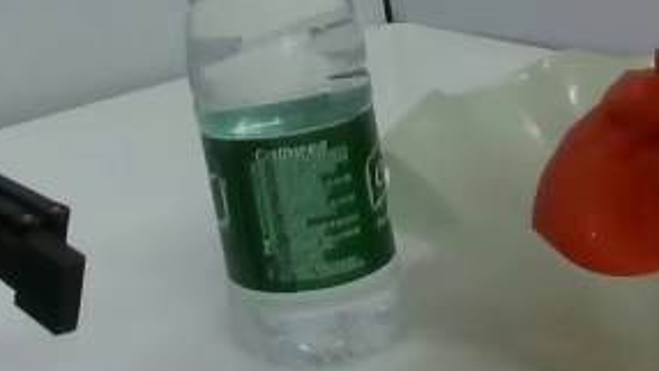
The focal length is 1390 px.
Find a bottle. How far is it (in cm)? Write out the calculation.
Pixel: (277, 51)
Edge pixels: (198, 113), (368, 83)
Apparent size = √((368 − 198)² + (113 − 83)²) = 173 px
Real size ≈ 5.7 cm
Depth = focal length × real size ÷ apparent size = 1390 × 5.7 ÷ 173 = 45.8 cm
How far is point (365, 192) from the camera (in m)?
0.461
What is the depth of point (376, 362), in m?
0.467
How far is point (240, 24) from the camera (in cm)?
44.9
